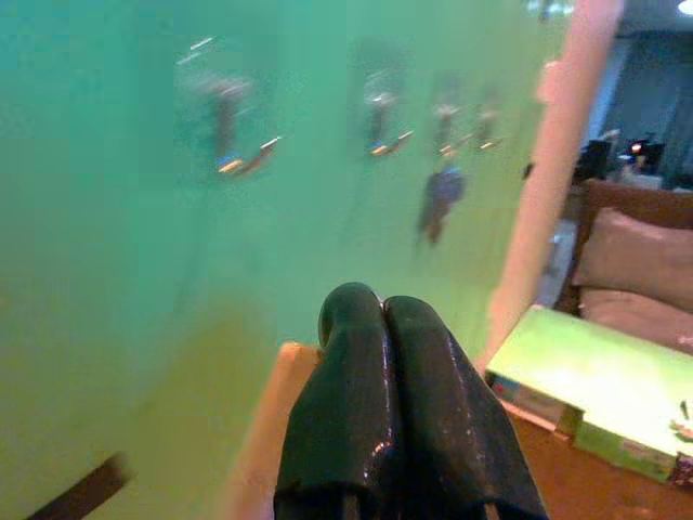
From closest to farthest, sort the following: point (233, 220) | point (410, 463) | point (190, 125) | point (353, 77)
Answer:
point (410, 463), point (190, 125), point (233, 220), point (353, 77)

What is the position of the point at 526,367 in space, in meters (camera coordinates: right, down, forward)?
(0.343, 0.205, 0.861)

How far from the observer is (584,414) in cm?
77.2

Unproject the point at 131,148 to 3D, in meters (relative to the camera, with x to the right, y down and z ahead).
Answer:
(-0.058, -0.030, 0.115)

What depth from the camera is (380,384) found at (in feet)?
0.212

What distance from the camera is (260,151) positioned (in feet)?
0.497

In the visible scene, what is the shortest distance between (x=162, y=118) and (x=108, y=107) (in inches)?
0.59

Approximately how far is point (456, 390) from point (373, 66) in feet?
0.554

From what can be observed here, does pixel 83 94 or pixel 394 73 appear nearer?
pixel 83 94

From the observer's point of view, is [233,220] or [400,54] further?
[400,54]

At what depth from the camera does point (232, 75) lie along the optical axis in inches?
5.25

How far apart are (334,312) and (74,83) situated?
7.9 cm

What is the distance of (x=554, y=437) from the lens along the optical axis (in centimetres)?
78.6

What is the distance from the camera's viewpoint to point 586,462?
2.532ft

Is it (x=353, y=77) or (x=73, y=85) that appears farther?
(x=353, y=77)

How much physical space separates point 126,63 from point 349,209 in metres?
0.119

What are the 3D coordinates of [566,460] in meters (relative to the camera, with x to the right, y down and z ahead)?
(0.386, 0.354, 0.787)

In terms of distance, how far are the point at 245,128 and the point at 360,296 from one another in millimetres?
81

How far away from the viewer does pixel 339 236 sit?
0.687 feet

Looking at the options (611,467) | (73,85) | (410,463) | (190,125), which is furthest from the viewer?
(611,467)

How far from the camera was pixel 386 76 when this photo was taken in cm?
20.5

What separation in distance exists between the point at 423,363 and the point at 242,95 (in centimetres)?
10.8

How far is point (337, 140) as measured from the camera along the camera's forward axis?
18.7 centimetres
